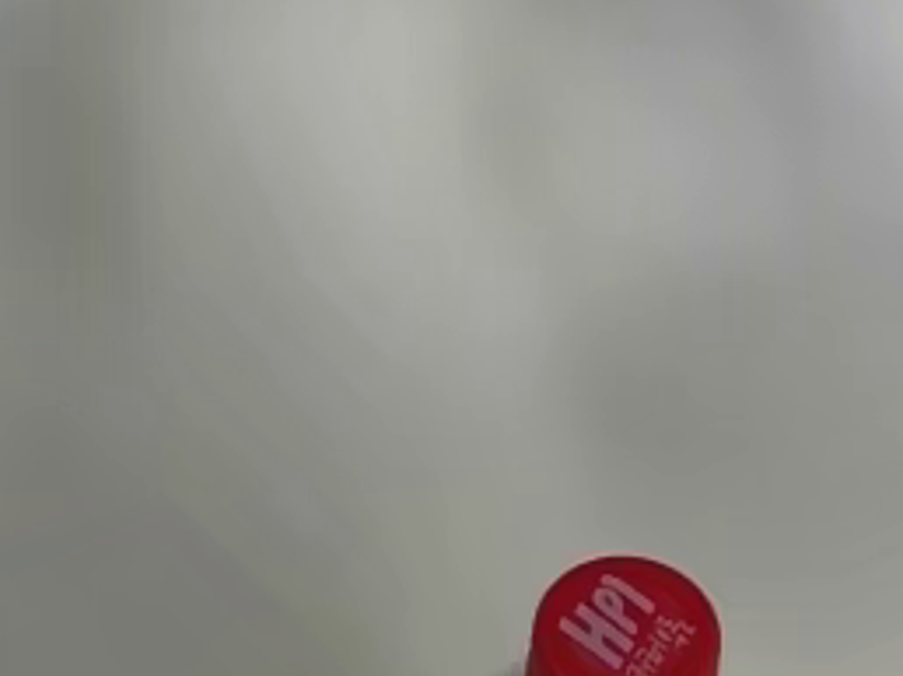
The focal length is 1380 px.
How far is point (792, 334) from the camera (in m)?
0.530
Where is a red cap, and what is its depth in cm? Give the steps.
Position in the image: (614, 670)
Edge pixels: (526, 668), (715, 668)
Apparent size = 715 - 526 = 189 px
Actual size ≈ 2.9 cm
Distance = focal length * actual size / apparent size = 1380 * 2.9 / 189 = 21.2 cm
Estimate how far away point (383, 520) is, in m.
0.495
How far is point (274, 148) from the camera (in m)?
0.623
